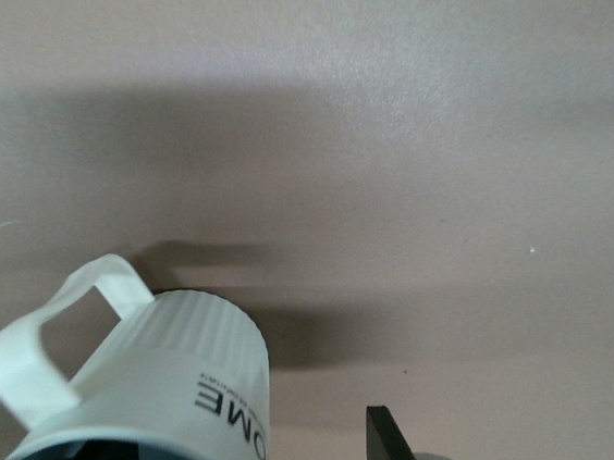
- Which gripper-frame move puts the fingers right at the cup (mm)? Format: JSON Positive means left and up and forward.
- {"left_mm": 22, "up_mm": 27, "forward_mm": -33}
